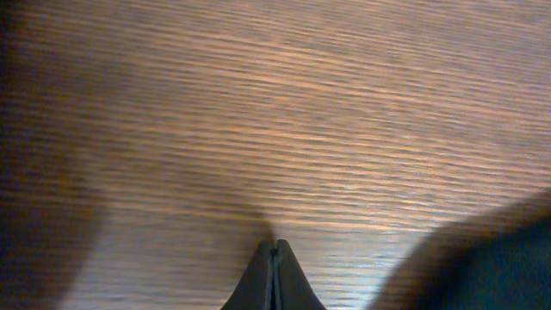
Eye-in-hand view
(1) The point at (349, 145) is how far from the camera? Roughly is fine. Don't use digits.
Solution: Eleven centimetres.
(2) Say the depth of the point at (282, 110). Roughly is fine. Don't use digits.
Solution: Ten centimetres.
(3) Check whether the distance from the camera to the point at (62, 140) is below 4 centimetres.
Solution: No.
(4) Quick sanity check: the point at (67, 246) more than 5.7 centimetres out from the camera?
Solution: Yes.
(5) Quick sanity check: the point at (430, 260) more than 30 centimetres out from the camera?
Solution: No.
